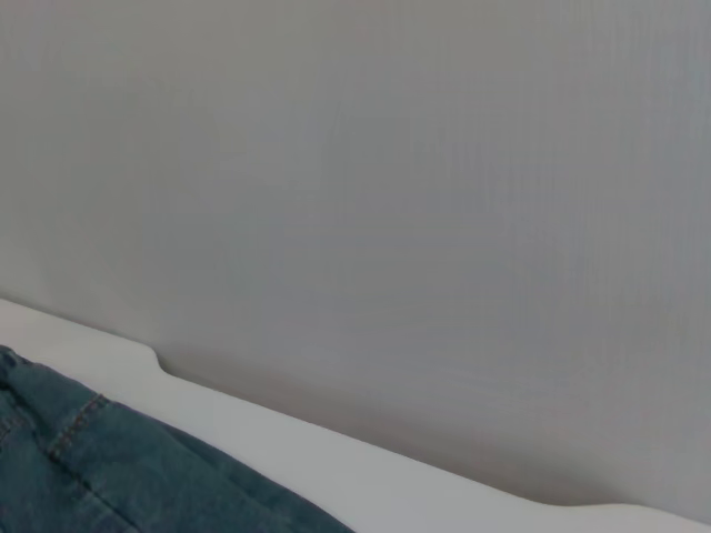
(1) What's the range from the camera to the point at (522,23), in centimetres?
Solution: 29.6
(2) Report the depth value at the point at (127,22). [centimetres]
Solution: 43.5
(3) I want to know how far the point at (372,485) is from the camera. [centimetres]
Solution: 38.3
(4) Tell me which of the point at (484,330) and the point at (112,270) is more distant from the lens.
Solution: point at (112,270)
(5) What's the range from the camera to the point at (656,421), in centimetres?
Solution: 33.1
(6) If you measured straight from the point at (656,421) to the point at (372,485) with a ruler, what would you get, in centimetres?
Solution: 15.5
